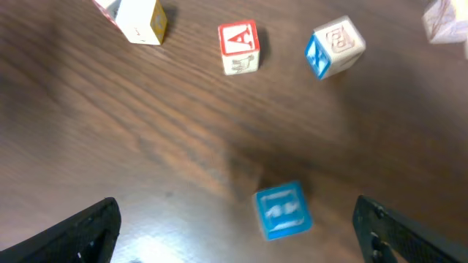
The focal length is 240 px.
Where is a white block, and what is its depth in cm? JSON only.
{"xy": [335, 48], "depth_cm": 17.7}
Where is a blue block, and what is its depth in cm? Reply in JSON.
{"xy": [285, 216], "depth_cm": 15.2}
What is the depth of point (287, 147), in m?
0.194
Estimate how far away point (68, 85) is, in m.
0.221
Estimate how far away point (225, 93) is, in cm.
21.0
